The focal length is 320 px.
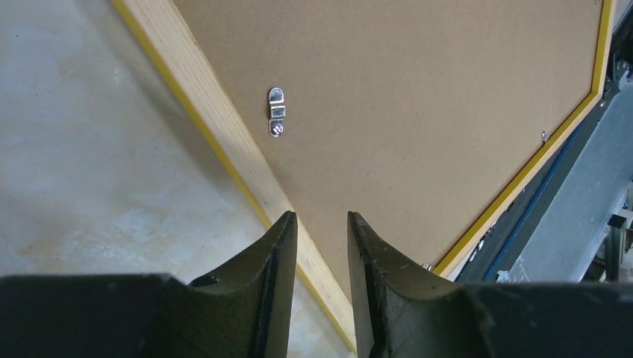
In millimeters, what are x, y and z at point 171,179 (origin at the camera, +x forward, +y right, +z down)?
(148, -69, 0)

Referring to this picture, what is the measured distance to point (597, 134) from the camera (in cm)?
49.4

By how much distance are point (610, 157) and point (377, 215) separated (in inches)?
23.66

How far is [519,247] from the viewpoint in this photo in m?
0.438

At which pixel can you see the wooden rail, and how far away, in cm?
[224, 127], 15.1 cm

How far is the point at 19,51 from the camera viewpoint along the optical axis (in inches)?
4.20

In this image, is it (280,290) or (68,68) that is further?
(68,68)

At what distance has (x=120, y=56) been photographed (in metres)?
0.123

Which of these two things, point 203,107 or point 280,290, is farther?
point 203,107

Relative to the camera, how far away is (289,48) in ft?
0.523

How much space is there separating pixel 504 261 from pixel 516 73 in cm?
24.8

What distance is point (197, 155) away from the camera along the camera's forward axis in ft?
0.495

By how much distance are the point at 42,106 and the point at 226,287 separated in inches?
4.11

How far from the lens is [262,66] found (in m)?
0.154

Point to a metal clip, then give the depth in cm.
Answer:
(276, 111), 16.5 cm

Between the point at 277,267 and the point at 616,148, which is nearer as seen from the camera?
the point at 277,267

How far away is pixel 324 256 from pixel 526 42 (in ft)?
0.852

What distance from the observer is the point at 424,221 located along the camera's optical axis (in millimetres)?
276

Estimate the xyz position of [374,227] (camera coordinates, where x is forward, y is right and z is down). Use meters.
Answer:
(0.239, 0.039, 0.036)
